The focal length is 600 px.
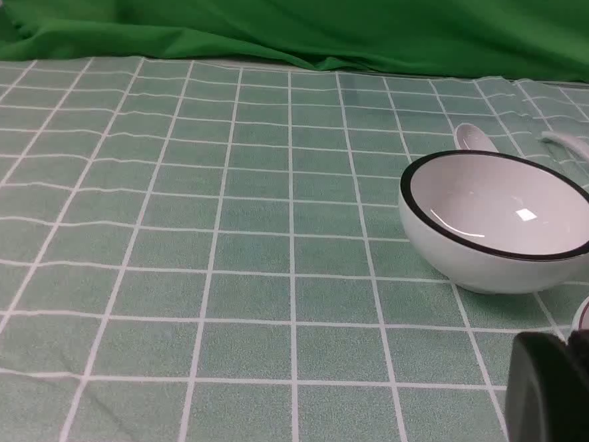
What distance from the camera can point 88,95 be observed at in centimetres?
52.8

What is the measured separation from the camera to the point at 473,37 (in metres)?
0.614

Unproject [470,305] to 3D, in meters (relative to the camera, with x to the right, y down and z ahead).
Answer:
(0.100, 0.048, 0.339)

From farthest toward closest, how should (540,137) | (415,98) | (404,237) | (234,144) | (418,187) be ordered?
(415,98)
(540,137)
(234,144)
(404,237)
(418,187)

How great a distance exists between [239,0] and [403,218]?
361mm

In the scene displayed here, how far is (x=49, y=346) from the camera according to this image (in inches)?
11.71

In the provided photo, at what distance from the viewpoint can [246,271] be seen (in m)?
0.352

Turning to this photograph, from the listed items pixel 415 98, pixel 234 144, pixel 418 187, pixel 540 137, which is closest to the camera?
pixel 418 187

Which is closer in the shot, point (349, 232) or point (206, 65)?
point (349, 232)

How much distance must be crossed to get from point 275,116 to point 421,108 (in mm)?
139

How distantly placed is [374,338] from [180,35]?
0.408 meters

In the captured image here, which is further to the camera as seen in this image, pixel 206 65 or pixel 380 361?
pixel 206 65

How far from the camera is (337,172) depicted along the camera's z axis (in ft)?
1.483

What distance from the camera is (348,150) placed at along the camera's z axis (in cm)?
48.2

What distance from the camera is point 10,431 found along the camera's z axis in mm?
259

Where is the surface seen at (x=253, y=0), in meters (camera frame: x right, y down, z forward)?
(-0.039, -0.216, 0.596)

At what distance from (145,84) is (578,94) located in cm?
43.3

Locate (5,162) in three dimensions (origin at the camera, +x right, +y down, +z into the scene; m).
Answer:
(-0.200, -0.040, 0.431)

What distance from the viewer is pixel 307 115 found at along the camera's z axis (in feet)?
1.737

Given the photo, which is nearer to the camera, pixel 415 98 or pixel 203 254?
pixel 203 254

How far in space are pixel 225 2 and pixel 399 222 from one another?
1.052 feet

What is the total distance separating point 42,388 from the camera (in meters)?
0.277

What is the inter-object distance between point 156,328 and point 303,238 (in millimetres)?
113
